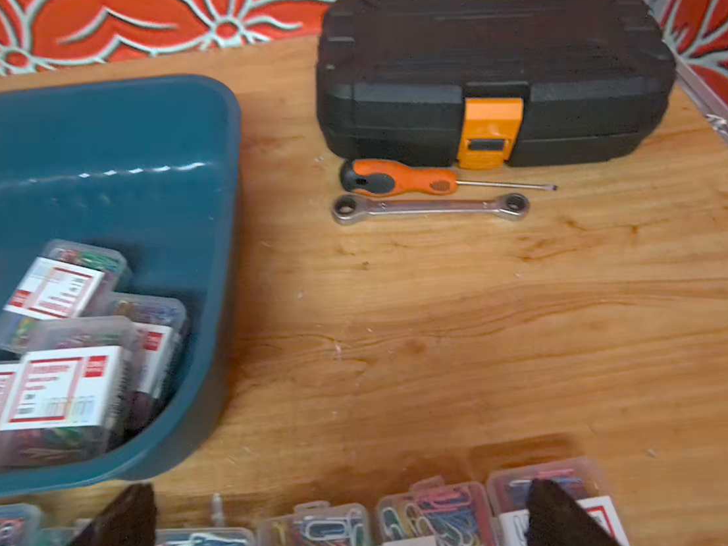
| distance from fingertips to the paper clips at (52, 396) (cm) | 18 |
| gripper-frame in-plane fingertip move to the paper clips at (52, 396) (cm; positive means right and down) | (-14, 6) |
